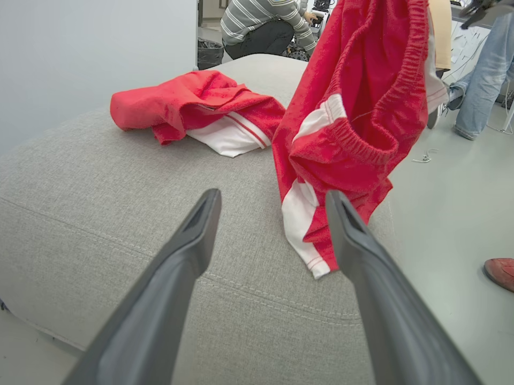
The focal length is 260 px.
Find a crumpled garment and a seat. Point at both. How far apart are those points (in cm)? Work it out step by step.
Crumpled garment: pixel (194, 104), depth ≈ 28.9 cm
Seat: pixel (84, 213), depth ≈ 26.2 cm
Gap across the image ≈ 15.9 cm
Depth gap = 28.9 − 26.2 = 2.7 cm
Straight-line distance = √(gap across the image² + depth gap²) = √(15.9² + 2.7²) = 16.1 cm
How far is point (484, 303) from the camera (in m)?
0.649
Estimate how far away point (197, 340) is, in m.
0.236
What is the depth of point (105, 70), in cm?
72.6
